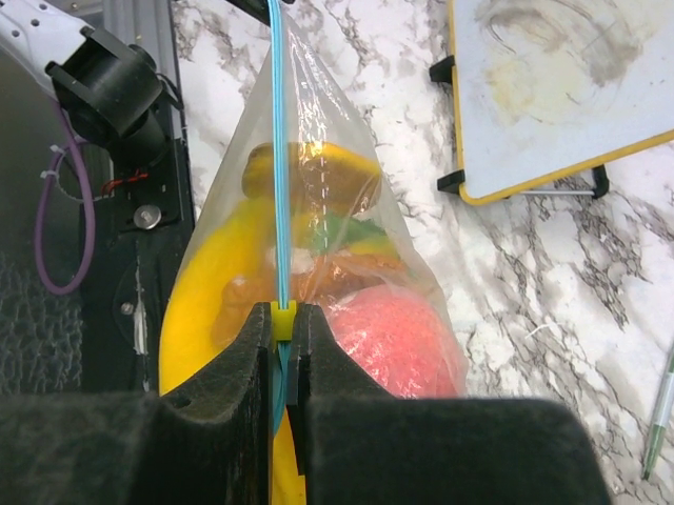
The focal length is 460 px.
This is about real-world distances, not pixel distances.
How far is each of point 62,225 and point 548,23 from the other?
21.09 inches

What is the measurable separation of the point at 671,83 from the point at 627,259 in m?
0.172

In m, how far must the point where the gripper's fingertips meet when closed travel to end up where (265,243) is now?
0.043

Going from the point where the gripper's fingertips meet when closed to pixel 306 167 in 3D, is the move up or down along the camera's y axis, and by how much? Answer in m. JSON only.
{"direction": "up", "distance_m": 0.051}

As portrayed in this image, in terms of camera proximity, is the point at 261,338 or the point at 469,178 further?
the point at 469,178

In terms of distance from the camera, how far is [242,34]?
1.904 feet

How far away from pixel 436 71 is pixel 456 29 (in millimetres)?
61

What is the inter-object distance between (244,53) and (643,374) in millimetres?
549

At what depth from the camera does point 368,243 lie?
179mm

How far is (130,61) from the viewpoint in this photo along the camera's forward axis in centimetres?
39.5

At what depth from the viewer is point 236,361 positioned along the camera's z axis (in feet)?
0.307

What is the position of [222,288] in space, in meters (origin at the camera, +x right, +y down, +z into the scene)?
(-0.049, 0.015, 0.191)

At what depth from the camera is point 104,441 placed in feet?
0.101

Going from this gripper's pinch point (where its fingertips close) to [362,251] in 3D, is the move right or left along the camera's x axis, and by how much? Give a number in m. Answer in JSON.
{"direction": "right", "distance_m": 0.025}

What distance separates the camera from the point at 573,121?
393mm

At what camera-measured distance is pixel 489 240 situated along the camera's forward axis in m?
0.464

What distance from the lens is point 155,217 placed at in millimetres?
474

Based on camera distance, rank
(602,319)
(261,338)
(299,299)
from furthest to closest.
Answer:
(602,319) → (299,299) → (261,338)

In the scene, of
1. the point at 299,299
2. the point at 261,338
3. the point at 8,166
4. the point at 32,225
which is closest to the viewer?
the point at 261,338

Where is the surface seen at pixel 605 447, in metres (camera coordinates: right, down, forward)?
(0.224, 0.164, 0.391)

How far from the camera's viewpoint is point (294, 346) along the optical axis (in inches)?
4.24

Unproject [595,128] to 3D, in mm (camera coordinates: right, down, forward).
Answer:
(207, -99, 377)

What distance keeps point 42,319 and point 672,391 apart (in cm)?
58.6

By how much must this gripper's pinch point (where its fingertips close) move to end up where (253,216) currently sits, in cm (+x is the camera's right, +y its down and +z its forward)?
(-2.0, -3.5, 4.1)

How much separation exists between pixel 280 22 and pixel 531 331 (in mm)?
371

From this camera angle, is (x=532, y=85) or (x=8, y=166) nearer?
(x=532, y=85)

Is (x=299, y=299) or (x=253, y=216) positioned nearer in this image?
(x=299, y=299)
